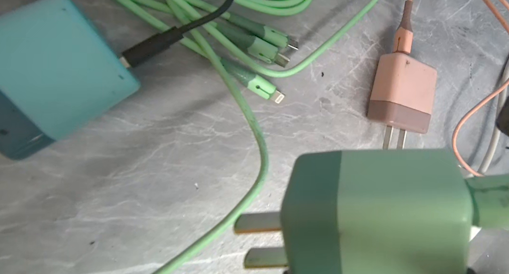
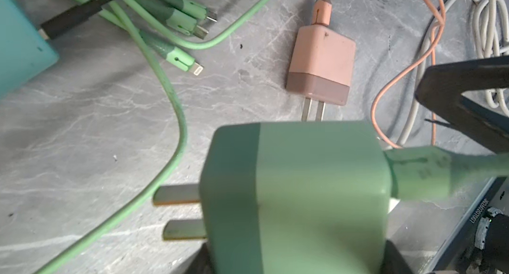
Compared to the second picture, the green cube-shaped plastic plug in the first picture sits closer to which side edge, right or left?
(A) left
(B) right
B
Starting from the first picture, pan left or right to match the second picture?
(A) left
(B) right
B
